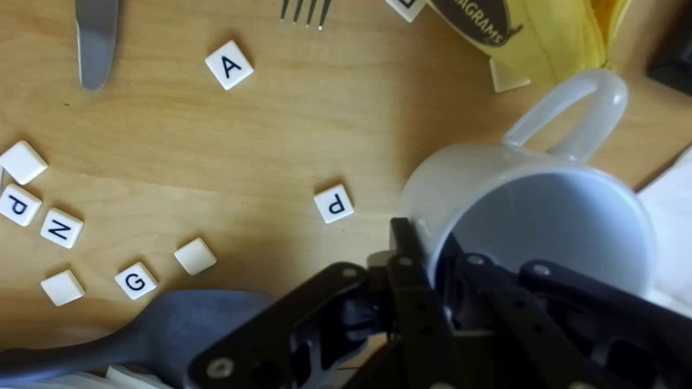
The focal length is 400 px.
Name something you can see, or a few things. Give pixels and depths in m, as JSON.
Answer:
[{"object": "mug", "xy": [557, 221], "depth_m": 0.186}]

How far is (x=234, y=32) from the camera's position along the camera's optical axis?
20.8cm

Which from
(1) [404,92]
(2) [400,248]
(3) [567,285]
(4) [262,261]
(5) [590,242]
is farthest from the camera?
(4) [262,261]

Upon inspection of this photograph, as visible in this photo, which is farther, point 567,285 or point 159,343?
point 159,343

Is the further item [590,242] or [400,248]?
[590,242]

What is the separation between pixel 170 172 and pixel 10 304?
0.14 m

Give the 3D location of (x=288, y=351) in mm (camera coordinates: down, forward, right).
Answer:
(35, 91, -14)

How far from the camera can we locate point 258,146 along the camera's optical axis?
225 millimetres

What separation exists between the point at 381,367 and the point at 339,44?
171mm

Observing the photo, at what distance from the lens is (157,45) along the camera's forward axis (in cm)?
20.9

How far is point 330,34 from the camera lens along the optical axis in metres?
0.21

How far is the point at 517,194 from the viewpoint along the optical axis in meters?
0.20

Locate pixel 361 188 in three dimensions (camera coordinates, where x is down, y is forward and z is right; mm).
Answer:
(-5, 233, 8)

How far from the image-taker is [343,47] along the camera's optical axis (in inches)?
8.28

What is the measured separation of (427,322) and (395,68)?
0.16 m

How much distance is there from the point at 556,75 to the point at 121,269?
264mm

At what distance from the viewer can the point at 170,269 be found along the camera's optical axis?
0.807ft

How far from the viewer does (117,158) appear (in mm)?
226
